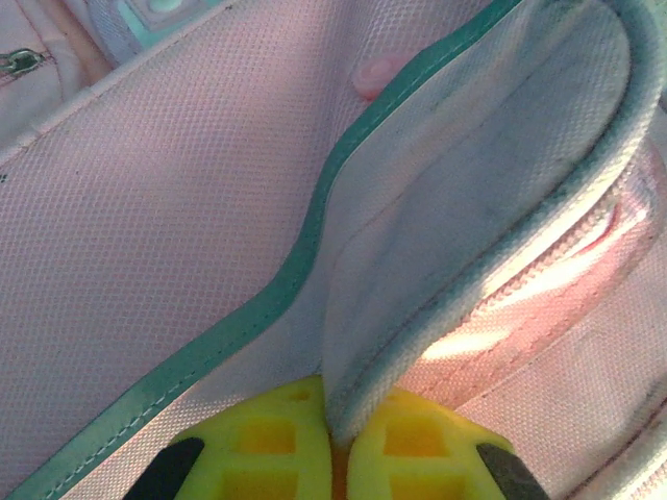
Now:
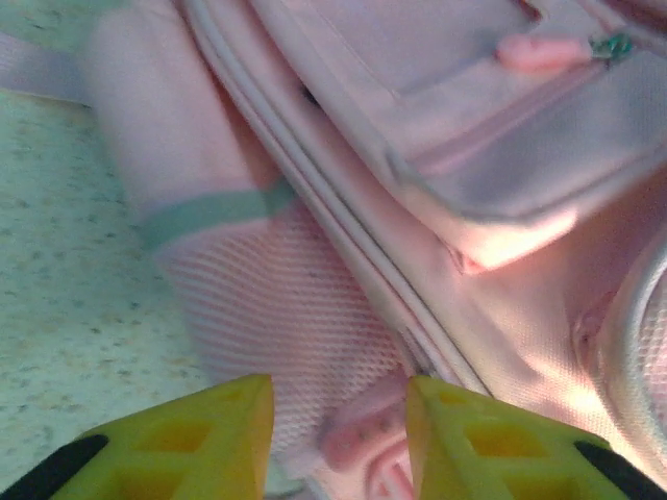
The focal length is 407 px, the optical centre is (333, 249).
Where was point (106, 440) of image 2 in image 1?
on the gripper
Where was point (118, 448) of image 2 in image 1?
on the gripper
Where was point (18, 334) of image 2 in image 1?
out of view
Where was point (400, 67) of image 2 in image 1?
out of view
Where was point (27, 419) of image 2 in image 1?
out of view
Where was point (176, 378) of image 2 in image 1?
out of view
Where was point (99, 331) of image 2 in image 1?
out of view
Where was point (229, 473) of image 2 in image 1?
on the gripper
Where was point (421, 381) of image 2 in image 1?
on the gripper
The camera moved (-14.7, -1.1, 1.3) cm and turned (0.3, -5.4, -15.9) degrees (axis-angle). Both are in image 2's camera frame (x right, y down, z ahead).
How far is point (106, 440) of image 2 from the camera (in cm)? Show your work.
Same point in image 1: it moves with the camera, so can't triangulate
Depth by eye ≈ 6.3 cm
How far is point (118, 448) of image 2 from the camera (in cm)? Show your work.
Same point in image 1: it moves with the camera, so can't triangulate
Depth by eye ≈ 6.1 cm
